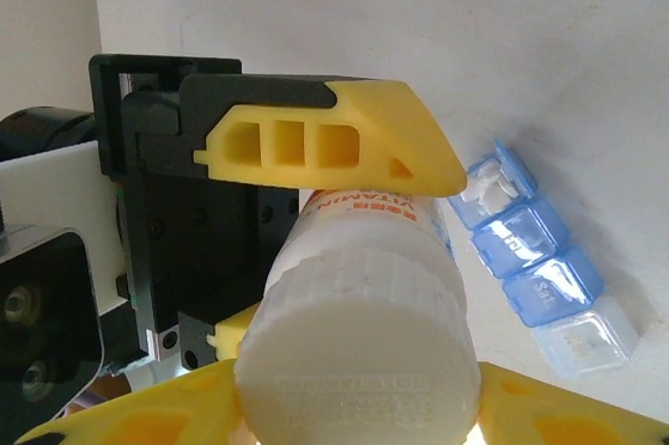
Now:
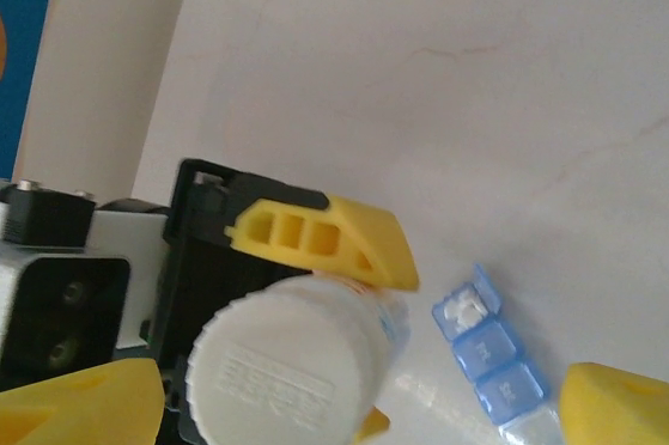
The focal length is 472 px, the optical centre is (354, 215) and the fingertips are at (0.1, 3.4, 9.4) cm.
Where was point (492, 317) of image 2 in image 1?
[524, 202]
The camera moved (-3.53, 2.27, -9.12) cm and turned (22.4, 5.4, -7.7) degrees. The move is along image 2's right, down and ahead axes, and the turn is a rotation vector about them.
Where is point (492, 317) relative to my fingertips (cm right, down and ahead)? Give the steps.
Same point in image 1: (524, 202)
Lens distortion: small
Corrected for the turn = (524, 202) rotated by (-22.4, -5.4, 7.7) degrees = (473, 413)
Parallax in y = 413 − 317 = 96 px
Pixels from centre = 413 − 215 = 198 px
Depth = (focal length × move down − pixels from centre × move ahead) / parallax = (472 × 2.27 − 198 × (-9.12)) / 96 = (1071.44 − (-1805.76)) / 96 = 2877.2 / 96 = 30.0 cm
Right of the camera = (x − centre x) × depth / focal length = (492 − 354) × 30.0 / 472 = 8.8 cm
Down from the camera = (y − centre y) × depth / focal length = (317 − 215) × 30.0 / 472 = 6.5 cm
From the fingertips = (right, down, depth) − fingertips = (8.8, 6.5, 30.0) − (0.1, 3.4, 9.4) = (8.7, 3.1, 20.6) cm
Between the fingers? no
